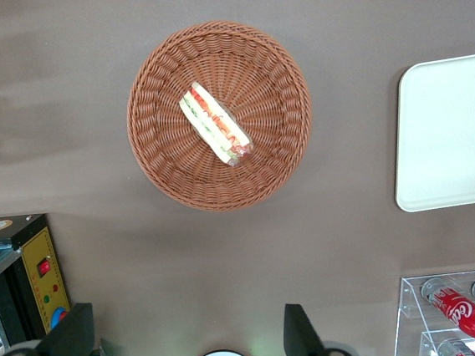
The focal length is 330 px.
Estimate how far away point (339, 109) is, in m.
0.564
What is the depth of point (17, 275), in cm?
51.3
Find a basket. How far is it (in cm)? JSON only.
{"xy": [242, 66], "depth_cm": 52.7}
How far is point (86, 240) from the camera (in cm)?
63.7
